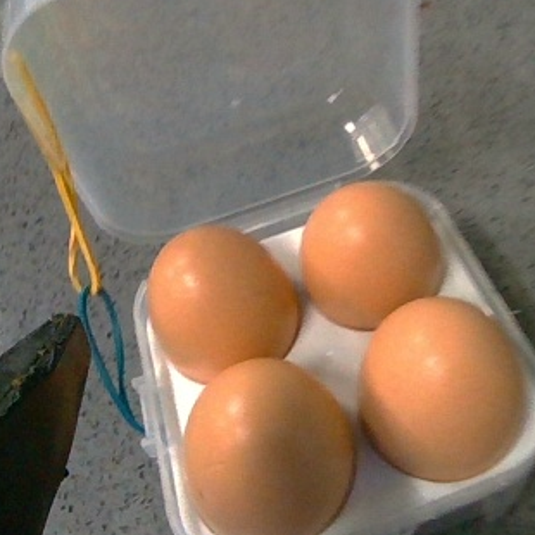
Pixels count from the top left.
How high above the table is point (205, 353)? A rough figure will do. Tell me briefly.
It's 2in up.

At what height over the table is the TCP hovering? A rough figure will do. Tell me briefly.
I'd estimate 4in.

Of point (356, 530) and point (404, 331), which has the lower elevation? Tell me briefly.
It's point (356, 530).

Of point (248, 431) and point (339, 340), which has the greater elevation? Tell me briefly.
Point (248, 431) is higher.

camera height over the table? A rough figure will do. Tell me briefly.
The camera is at 8in.

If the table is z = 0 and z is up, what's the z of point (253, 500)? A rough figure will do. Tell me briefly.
Its height is 2in.

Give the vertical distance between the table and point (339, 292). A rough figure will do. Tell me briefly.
It's 2in up.

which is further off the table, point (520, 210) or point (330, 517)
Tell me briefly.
It's point (330, 517).

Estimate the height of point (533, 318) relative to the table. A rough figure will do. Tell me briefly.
Its height is 0in.

